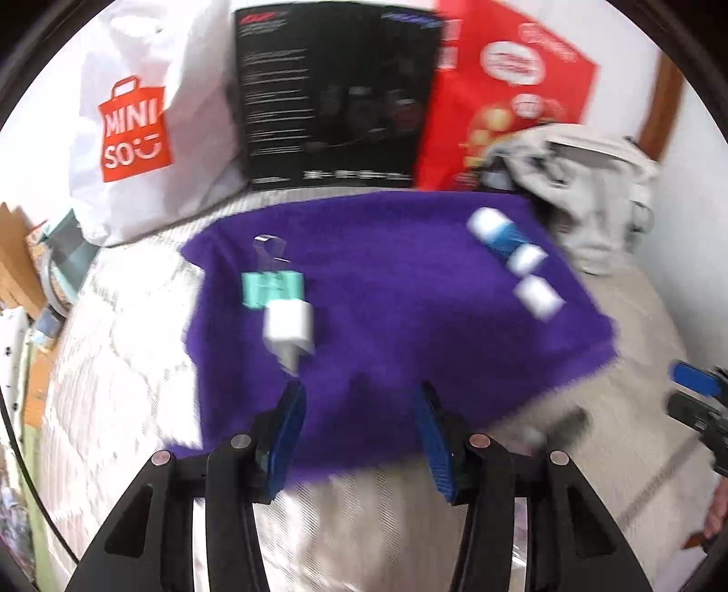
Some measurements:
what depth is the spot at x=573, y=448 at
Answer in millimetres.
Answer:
158 millimetres.
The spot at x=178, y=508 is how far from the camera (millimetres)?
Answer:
50 millimetres.
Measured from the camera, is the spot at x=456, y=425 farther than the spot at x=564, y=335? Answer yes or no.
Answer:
No.
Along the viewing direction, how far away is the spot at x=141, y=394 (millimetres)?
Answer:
162 millimetres.
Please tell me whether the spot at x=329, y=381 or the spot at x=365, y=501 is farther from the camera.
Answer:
The spot at x=329, y=381.
